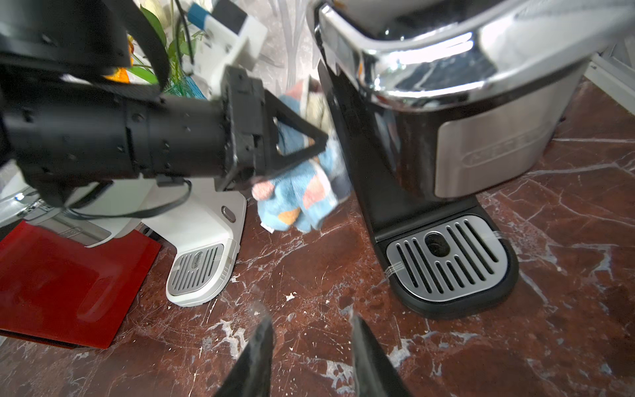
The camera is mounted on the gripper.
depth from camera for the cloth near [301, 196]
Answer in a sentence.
From the lens, the cloth near [301, 196] is about 19.3 cm away.
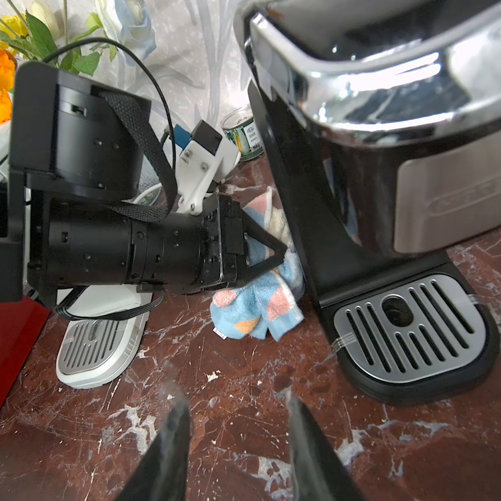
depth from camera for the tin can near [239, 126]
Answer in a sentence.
From the lens, the tin can near [239, 126] is about 48.0 cm away.
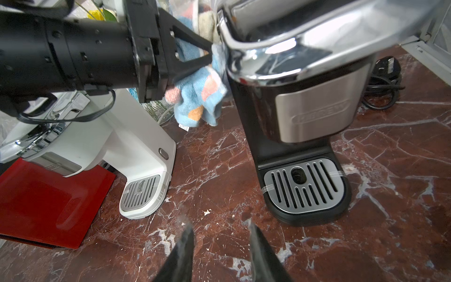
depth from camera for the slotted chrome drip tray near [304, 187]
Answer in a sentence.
From the lens, the slotted chrome drip tray near [304, 187] is about 23.1 cm away.
